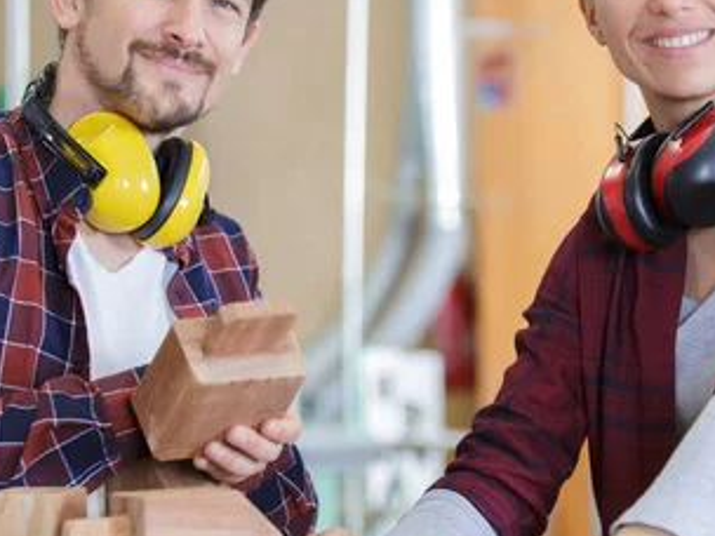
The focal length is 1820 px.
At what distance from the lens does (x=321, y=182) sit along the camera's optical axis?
6829 millimetres

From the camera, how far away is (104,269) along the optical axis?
5.43 ft

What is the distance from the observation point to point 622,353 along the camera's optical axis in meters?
1.59

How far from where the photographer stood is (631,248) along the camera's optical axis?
1596mm

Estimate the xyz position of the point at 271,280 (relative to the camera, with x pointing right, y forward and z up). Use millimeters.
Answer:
(-330, 6987, -50)

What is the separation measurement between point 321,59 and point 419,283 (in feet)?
3.81

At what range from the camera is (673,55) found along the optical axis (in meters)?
1.56

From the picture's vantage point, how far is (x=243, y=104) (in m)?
7.00

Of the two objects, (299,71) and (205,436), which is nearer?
(205,436)

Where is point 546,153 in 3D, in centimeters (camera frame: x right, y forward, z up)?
(68, 653, 41)

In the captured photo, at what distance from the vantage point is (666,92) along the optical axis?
5.20 feet

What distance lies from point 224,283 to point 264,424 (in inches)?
16.3

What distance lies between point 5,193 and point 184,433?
0.36m

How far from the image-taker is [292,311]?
125cm

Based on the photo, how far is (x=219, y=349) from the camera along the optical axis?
127cm

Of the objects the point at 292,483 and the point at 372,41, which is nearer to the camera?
the point at 292,483

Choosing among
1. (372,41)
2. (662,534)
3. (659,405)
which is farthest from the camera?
(372,41)

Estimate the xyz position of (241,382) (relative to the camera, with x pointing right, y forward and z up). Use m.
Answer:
(-0.08, 1.28, -0.08)

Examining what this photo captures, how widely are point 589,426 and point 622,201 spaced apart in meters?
0.23

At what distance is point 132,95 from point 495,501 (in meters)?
0.49

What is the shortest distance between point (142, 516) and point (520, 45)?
18.2ft

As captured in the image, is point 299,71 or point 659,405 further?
point 299,71

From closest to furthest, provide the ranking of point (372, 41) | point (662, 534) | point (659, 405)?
point (662, 534) → point (659, 405) → point (372, 41)
